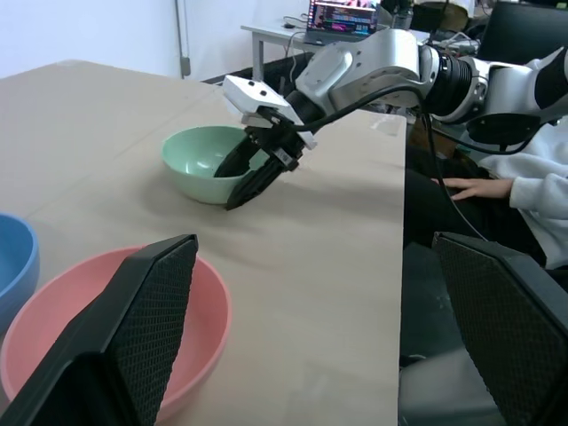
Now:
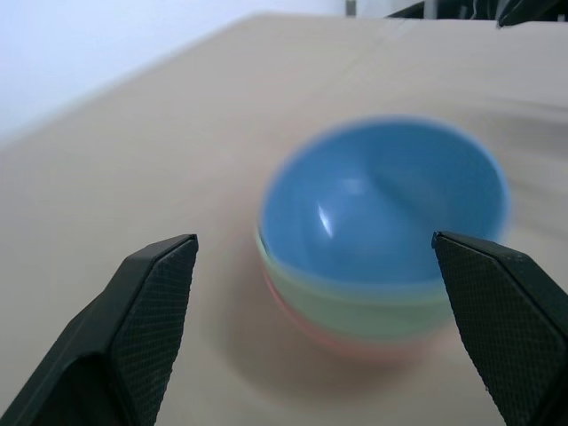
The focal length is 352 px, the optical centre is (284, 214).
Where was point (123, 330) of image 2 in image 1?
on the gripper
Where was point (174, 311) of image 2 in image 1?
on the gripper
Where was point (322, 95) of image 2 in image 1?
[125, 158]
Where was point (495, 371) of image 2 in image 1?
on the gripper
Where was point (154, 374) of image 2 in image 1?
on the gripper
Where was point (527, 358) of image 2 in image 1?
on the gripper
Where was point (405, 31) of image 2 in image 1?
[214, 96]
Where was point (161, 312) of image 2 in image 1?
on the gripper
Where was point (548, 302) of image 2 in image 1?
on the gripper
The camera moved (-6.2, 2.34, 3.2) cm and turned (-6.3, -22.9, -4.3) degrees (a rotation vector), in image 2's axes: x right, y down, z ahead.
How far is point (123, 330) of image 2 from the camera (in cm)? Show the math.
In image 1: it moves with the camera, so can't triangulate
Depth: about 5.9 cm
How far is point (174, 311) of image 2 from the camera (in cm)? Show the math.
In image 1: it moves with the camera, so can't triangulate
Depth: about 8.2 cm
